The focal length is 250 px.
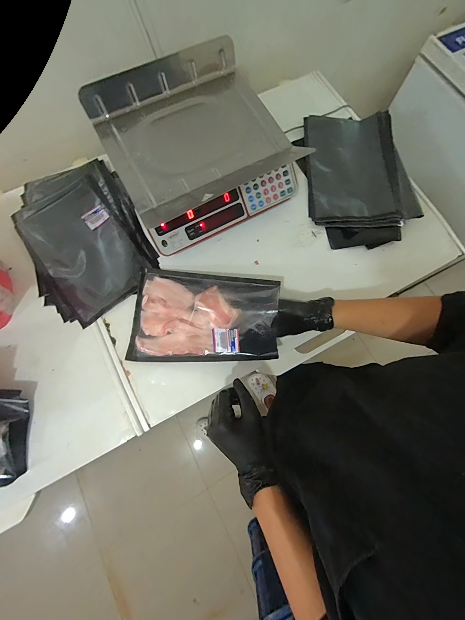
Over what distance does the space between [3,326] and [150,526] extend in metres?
1.395

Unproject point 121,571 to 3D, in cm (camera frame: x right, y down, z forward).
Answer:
(-55.6, 131.2, 126.4)

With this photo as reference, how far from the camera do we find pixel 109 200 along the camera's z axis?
1.968ft

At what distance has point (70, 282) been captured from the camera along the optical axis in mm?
550

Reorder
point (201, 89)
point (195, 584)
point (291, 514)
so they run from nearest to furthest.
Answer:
point (291, 514) < point (201, 89) < point (195, 584)

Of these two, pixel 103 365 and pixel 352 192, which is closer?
pixel 103 365

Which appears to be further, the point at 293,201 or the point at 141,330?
the point at 293,201

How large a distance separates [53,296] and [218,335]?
1.223 ft

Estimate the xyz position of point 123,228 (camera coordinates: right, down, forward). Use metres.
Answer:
(-0.252, -0.187, 0.580)

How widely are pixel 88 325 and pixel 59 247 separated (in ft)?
0.656

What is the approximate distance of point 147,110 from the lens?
0.550 meters

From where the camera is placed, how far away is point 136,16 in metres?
0.487

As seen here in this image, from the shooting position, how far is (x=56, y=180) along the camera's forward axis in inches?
23.98

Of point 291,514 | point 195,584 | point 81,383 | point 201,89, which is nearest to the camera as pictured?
point 291,514

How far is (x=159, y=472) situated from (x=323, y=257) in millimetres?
1473

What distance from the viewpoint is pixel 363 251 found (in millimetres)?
584

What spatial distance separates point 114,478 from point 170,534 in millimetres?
418

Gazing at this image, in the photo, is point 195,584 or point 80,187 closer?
point 80,187

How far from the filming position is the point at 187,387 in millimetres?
518

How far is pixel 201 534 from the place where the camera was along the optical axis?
131.7 cm

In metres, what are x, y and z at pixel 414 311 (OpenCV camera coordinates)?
(0.302, 0.002, 0.416)

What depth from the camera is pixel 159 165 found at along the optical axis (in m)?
0.511

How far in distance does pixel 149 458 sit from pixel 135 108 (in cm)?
157.7
